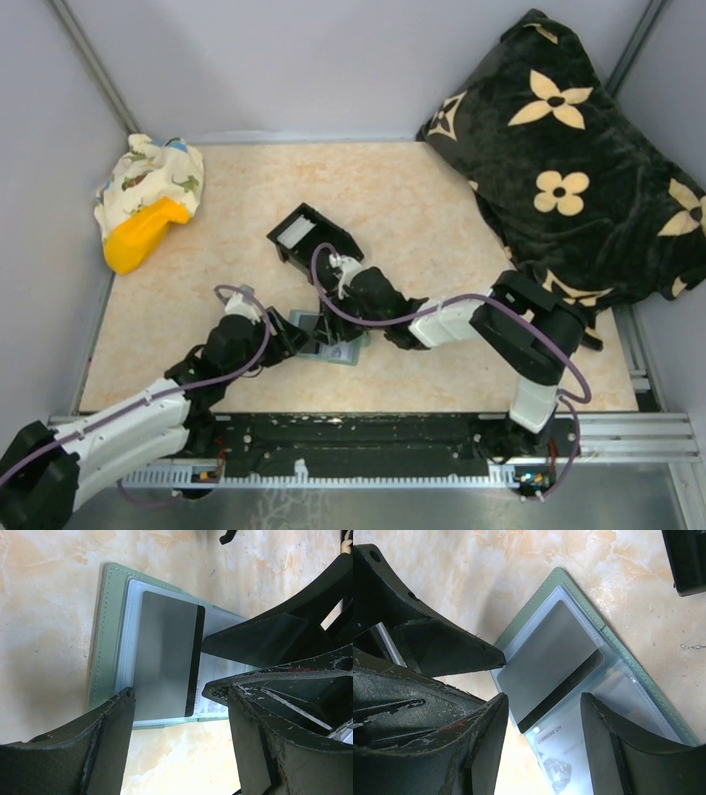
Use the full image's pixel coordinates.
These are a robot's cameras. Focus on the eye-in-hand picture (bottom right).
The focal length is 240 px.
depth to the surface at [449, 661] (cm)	19.0
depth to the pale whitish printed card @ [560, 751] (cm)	17.0
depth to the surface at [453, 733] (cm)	8.6
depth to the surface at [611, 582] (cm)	14.5
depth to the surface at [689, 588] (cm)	9.2
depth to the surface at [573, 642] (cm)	16.2
